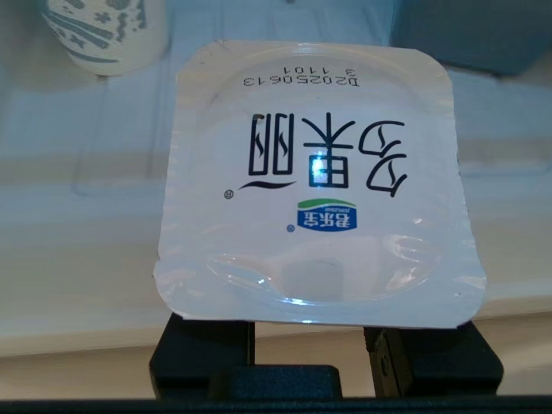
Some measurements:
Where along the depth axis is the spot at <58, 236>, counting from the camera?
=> 15 centimetres.
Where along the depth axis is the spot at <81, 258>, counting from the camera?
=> 14 centimetres.
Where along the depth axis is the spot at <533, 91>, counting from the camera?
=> 20 centimetres.
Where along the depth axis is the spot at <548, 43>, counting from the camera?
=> 18 centimetres.
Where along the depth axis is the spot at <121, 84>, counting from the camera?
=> 19 centimetres.
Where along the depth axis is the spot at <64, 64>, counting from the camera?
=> 19 centimetres.
